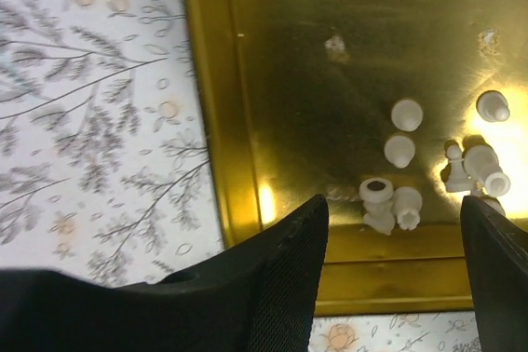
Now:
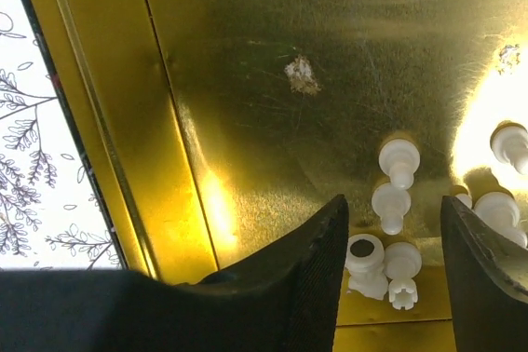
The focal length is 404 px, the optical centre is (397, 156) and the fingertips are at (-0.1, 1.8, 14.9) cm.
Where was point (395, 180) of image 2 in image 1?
[403, 131]
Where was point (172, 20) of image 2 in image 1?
[246, 5]
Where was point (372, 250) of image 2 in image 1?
[384, 188]
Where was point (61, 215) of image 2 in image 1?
[138, 159]
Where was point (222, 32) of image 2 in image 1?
[280, 14]
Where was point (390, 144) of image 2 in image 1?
[400, 103]
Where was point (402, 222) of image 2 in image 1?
[408, 165]
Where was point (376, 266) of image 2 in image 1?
[387, 202]
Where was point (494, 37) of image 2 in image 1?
[478, 24]
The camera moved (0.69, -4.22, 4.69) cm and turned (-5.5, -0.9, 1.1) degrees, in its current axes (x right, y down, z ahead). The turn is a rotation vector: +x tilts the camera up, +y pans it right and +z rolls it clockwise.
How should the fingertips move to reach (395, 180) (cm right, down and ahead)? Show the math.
In image 1: (403, 131)
Lens distortion: small
With the camera's turn undone = (403, 131) rotated by (5.5, 0.9, -1.1) degrees = (409, 92)
Parallax in y = 92 − 180 = -88 px
Pixels from centre = 92 − 156 = -64 px
Depth = (focal length × move down − pixels from centre × move ahead) ÷ parallax = (404 × (-4.22) − (-64) × 4.69) ÷ (-88) = (-1704.88 − (-300.16)) ÷ (-88) = -1404.72 ÷ (-88) = 16.0 cm
Right of the camera = (x − centre x) × depth ÷ focal length = (395 − 397) × 16.0 ÷ 404 = -0.1 cm
Down from the camera = (y − centre y) × depth ÷ focal length = (180 − 156) × 16.0 ÷ 404 = 1.0 cm
Offset = (right, down, depth) − fingertips = (-0.1, 1.0, 16.0) − (-0.1, 1.8, 14.9) = (0.0, -0.8, 1.1) cm
Is that point where the fingertips would close? maybe
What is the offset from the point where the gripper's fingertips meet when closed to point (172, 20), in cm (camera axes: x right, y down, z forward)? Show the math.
In image 1: (246, 5)
Lens distortion: small
With the camera's turn undone = (246, 5) rotated by (5.5, 0.9, -1.1) degrees = (244, -37)
Parallax in x = 244 − 172 = 72 px
Pixels from centre = 244 − 397 = -153 px
Depth = (focal length × move right − pixels from centre × move ahead) ÷ parallax = (404 × 0.69 − (-153) × 4.69) ÷ 72 = (278.76 − (-717.57)) ÷ 72 = 996.33 ÷ 72 = 13.8 cm
Right of the camera = (x − centre x) × depth ÷ focal length = (172 − 397) × 13.8 ÷ 404 = -7.7 cm
Down from the camera = (y − centre y) × depth ÷ focal length = (20 − 156) × 13.8 ÷ 404 = -4.6 cm
Offset = (right, down, depth) − fingertips = (-7.7, -4.6, 13.8) − (-0.1, 1.8, 14.9) = (-7.6, -6.4, -1.1) cm
Is that point where the fingertips would close? no
